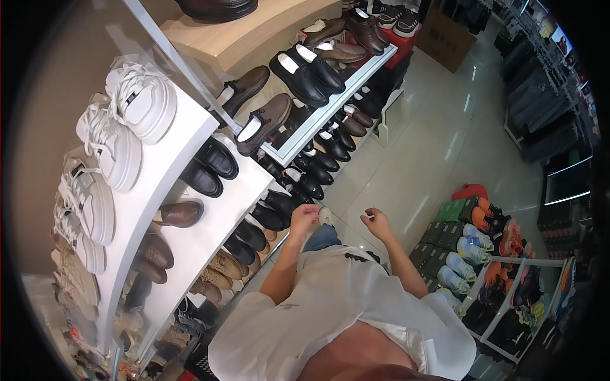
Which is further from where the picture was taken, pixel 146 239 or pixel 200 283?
pixel 200 283

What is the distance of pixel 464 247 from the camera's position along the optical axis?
2.726 ft

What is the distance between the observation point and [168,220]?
575 mm

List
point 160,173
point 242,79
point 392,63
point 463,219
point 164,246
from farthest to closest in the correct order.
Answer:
point 463,219 → point 392,63 → point 164,246 → point 242,79 → point 160,173

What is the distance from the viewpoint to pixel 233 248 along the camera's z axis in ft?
2.94

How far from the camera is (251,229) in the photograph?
950mm

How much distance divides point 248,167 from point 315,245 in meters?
0.37

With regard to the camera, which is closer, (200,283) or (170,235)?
(170,235)

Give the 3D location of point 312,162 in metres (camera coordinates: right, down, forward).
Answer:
(0.029, -0.155, 1.150)

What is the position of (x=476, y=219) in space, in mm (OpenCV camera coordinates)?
(1042, 192, 852)

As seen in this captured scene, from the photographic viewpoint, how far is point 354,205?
1.48m

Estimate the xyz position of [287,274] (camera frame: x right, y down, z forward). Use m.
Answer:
(-0.049, 0.216, 0.457)

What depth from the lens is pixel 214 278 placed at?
2.834 ft

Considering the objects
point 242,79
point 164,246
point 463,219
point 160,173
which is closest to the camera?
point 160,173

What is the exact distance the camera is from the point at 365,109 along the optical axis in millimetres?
1198

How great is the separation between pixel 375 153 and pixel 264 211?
1064 mm

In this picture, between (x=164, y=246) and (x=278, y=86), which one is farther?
(x=278, y=86)

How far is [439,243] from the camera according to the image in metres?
1.05

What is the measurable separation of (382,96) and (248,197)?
3.735 feet

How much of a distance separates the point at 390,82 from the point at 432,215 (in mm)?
1051

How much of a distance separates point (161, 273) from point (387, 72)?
1504mm

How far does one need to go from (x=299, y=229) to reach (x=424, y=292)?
1.249ft

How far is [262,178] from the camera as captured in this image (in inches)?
25.19
